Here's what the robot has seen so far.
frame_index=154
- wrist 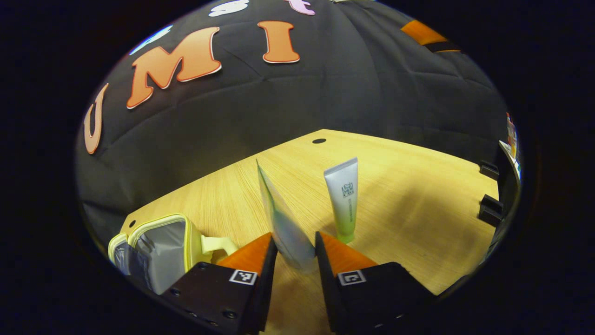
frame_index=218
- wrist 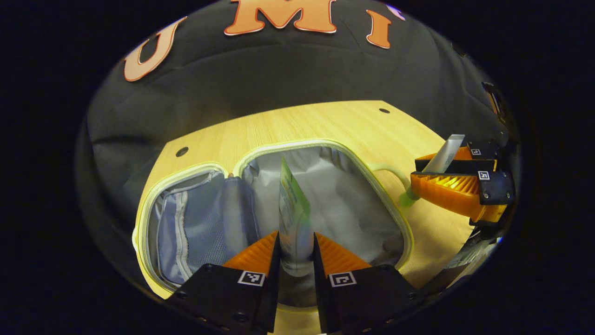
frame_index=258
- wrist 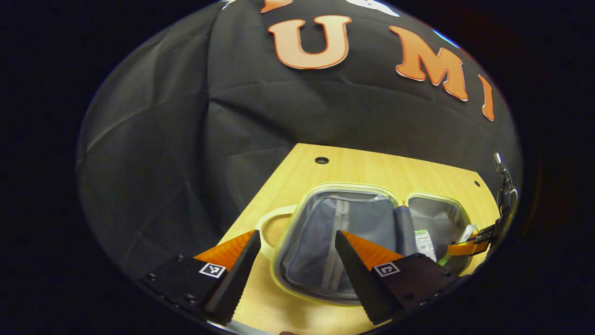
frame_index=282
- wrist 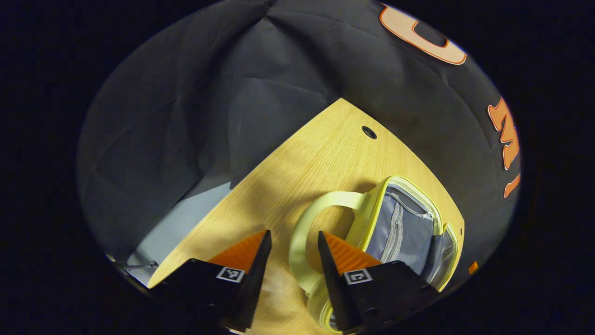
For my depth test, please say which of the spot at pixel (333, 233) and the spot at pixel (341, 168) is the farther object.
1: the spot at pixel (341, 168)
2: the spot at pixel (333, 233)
1: the spot at pixel (341, 168)
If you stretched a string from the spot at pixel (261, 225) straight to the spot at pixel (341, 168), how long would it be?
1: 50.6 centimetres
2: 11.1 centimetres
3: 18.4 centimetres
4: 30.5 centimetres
3: 18.4 centimetres
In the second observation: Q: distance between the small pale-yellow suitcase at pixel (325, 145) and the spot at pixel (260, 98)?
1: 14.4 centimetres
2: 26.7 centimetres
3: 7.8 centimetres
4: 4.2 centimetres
1: 14.4 centimetres
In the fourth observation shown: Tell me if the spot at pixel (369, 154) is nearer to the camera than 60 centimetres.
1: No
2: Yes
2: Yes
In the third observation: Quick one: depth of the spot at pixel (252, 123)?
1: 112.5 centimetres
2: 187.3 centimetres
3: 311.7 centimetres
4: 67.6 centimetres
4: 67.6 centimetres
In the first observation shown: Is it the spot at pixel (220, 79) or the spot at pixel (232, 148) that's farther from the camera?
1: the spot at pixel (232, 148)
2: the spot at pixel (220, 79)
1: the spot at pixel (232, 148)
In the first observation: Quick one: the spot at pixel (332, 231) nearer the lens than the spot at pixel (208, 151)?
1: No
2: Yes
2: Yes
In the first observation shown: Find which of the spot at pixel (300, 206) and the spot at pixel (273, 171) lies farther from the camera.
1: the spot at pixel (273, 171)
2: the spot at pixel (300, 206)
1: the spot at pixel (273, 171)
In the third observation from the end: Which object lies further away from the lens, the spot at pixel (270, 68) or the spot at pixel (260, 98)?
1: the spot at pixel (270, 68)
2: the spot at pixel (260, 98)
2: the spot at pixel (260, 98)
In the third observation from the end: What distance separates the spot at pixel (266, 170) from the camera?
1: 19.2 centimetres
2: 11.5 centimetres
2: 11.5 centimetres
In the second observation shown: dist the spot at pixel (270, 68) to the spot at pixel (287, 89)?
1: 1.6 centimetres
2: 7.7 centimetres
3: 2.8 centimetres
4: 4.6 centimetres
4: 4.6 centimetres
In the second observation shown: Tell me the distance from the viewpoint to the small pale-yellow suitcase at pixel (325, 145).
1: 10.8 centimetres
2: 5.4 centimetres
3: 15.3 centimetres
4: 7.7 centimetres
1: 10.8 centimetres
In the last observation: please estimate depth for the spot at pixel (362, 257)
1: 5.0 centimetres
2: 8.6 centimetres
2: 8.6 centimetres
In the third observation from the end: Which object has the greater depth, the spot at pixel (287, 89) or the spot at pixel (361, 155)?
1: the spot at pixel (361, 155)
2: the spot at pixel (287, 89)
2: the spot at pixel (287, 89)
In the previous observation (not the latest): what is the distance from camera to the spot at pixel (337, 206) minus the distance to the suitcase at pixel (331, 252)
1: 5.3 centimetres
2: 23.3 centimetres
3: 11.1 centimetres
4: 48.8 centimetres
3: 11.1 centimetres
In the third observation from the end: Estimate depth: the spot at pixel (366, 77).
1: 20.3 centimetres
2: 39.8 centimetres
1: 20.3 centimetres
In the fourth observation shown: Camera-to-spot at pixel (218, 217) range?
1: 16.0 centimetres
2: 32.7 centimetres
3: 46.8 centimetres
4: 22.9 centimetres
1: 16.0 centimetres
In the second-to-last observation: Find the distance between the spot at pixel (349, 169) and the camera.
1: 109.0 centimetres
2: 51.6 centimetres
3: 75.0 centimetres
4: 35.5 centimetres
2: 51.6 centimetres
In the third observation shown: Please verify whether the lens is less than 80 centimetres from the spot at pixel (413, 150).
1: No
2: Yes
2: Yes
